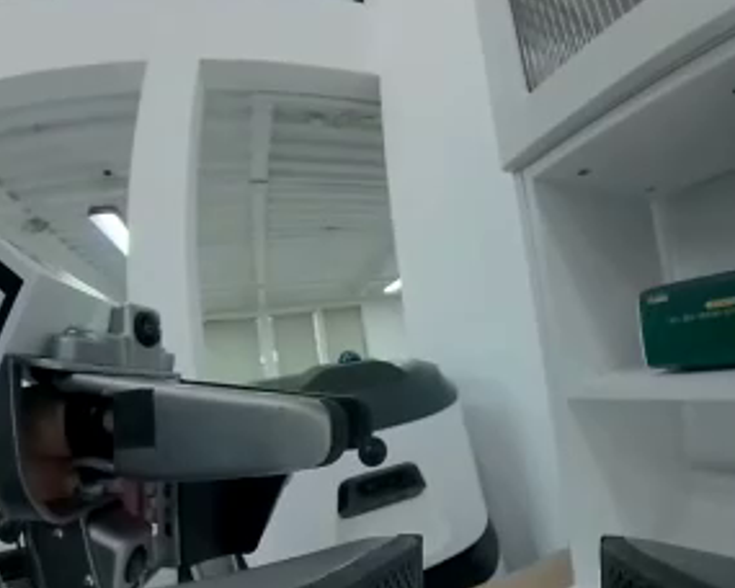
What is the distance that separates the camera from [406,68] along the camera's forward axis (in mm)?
1467

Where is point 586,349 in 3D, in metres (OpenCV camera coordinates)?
(0.235, 0.059, 0.376)

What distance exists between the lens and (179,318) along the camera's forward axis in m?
1.353

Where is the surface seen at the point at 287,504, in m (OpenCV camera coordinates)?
(-0.158, 0.356, 0.659)

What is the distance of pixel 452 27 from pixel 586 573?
1396 mm

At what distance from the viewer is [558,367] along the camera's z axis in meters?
0.367

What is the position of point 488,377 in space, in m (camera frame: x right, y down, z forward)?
(0.307, 0.219, 0.972)

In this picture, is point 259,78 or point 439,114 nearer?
point 439,114

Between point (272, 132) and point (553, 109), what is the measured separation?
240.2 cm

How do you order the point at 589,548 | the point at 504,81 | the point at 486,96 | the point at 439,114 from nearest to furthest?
the point at 589,548 → the point at 504,81 → the point at 486,96 → the point at 439,114

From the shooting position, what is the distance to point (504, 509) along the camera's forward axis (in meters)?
0.921

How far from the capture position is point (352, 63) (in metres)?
1.762

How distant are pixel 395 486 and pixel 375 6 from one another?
215.8cm

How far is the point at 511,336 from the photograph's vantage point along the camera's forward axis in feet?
2.829

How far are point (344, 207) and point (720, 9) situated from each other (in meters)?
3.493

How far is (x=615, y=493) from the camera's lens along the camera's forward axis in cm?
34.8

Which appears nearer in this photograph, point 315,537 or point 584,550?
point 584,550

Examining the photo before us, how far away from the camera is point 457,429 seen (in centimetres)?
77.7

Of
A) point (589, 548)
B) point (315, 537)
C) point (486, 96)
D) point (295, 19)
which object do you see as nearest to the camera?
point (589, 548)

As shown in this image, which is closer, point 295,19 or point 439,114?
point 439,114

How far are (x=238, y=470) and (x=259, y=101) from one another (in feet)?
7.420

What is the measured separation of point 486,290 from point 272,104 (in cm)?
171.1

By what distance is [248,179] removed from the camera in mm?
2892
